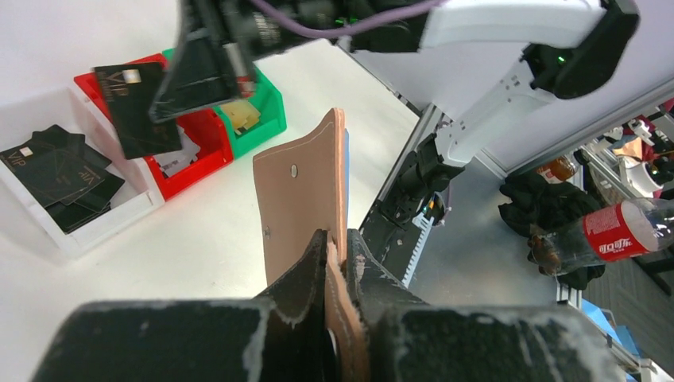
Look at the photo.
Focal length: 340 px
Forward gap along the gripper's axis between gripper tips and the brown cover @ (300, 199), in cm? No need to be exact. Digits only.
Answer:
2
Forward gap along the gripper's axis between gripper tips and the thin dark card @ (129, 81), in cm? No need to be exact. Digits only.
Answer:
19
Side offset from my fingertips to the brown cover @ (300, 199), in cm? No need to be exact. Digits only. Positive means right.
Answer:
-2
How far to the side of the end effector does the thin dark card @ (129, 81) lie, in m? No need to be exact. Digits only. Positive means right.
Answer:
-0.19
